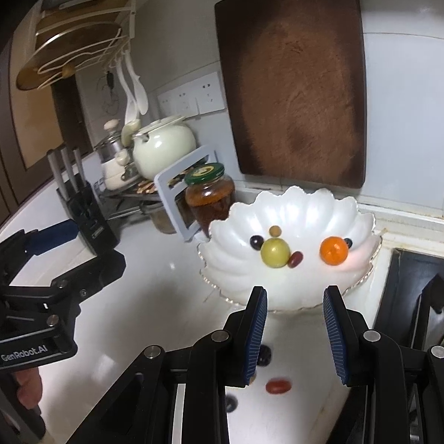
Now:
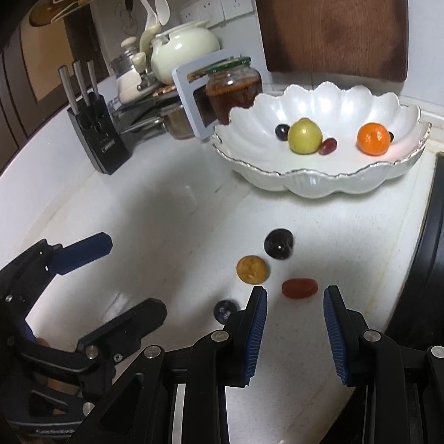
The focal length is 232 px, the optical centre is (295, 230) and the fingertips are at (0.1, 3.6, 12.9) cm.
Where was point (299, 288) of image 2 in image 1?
[278, 387]
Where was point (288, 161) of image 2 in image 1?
[263, 275]
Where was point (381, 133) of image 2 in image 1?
[339, 247]
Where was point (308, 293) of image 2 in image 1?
[285, 389]
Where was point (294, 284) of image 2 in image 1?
[274, 385]
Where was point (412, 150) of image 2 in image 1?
[365, 263]
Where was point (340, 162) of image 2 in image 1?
[306, 274]
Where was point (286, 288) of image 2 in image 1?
[268, 388]
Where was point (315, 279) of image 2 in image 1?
[289, 381]
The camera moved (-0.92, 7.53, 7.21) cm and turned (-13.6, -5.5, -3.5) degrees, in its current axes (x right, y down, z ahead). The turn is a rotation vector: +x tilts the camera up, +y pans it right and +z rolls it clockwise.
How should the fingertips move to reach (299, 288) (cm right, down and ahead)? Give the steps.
Same point in image 1: (278, 387)
Lens distortion: too large to triangulate
Estimated depth ≈ 18.2 cm
Right of the camera ≈ 0.3 cm
Down from the camera ≈ 4.7 cm
Offset = (right, down, depth) - fingertips = (0.3, 4.7, 18.2) - (0.1, 3.6, 12.9) = (0.2, 1.1, 5.3) cm
Between the fingers? no
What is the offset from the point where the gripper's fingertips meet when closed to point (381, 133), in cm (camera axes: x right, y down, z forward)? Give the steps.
Same point in image 1: (339, 247)
Lens distortion: too large to triangulate
Estimated depth ≈ 26.5 cm
Right of the camera ≈ 11.1 cm
Down from the camera ≈ -12.5 cm
Offset = (right, down, depth) - fingertips = (11.1, -12.5, 26.5) - (0.1, 3.6, 12.9) = (11.0, -16.1, 13.6) cm
Between the fingers? no
